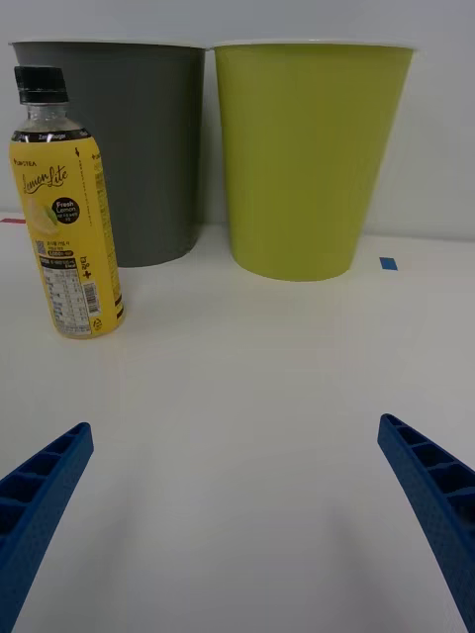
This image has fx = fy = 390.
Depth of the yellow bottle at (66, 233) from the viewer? ~29.1 cm
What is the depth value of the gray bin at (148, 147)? ~40.2 cm
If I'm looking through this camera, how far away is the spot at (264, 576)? ~18.9 cm
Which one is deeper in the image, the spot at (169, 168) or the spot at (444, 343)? The spot at (169, 168)
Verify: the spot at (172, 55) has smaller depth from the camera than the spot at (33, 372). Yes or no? No
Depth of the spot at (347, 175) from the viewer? ~38.9 cm
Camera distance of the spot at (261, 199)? ~41.3 cm
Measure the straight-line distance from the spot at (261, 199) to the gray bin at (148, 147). ~12.9 cm
